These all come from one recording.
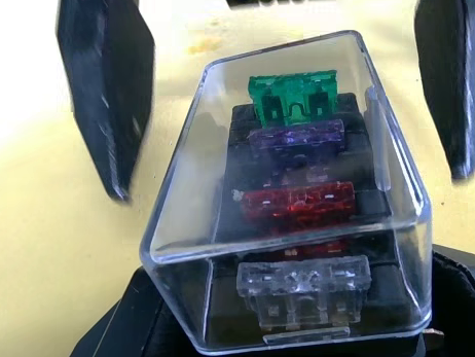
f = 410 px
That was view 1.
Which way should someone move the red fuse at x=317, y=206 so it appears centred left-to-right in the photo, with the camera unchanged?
left

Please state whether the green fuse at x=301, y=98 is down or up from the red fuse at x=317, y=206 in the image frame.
up

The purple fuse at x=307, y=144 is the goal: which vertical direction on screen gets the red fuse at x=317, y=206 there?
up

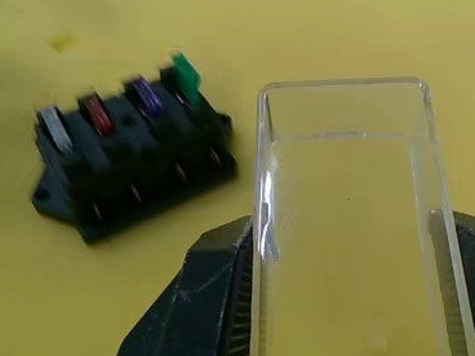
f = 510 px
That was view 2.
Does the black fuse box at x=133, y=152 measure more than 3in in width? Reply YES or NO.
NO

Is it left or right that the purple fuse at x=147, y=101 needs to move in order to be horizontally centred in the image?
right

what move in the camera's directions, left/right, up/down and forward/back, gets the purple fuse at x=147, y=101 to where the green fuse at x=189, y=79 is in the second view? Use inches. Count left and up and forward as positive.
-0.5, +0.3, +0.2

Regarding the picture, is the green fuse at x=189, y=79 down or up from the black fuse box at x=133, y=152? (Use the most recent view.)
up

